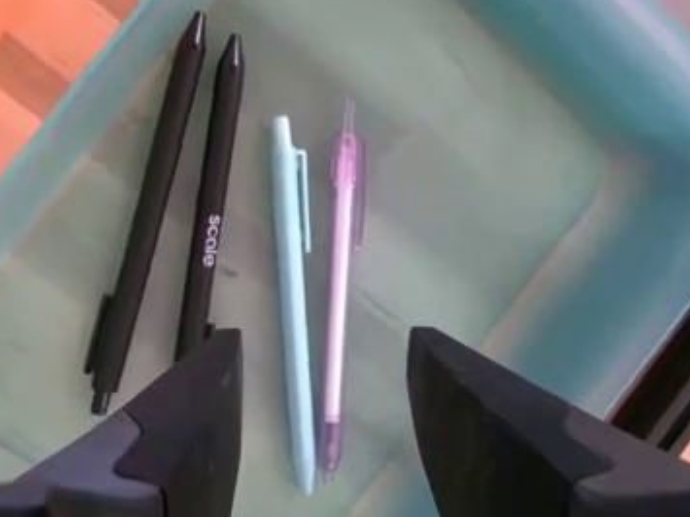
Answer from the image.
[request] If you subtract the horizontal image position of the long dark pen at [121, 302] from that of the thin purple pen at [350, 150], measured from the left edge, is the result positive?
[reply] Yes.
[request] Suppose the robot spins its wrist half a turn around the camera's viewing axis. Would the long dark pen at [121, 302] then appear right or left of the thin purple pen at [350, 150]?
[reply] Right.
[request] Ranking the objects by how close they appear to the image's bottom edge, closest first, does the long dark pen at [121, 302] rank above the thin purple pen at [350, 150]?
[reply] Yes.
